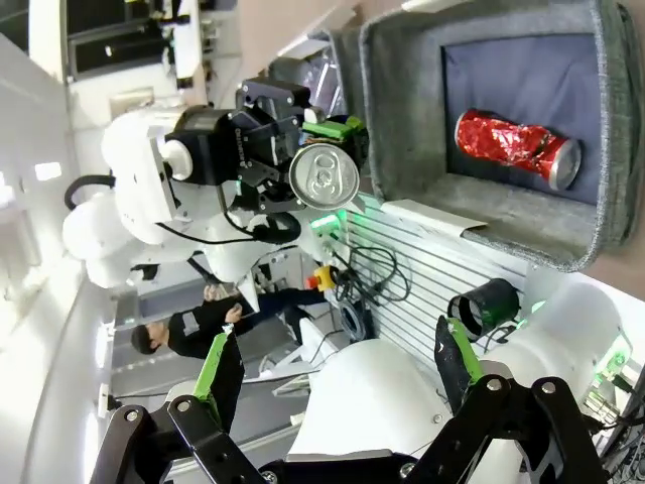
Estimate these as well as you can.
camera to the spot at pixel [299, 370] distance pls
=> 109.8 cm
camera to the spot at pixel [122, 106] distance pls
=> 456.0 cm
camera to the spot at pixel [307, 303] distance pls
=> 261.1 cm
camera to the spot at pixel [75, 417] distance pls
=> 229.2 cm
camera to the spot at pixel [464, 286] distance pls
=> 63.1 cm
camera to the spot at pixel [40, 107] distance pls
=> 334.6 cm
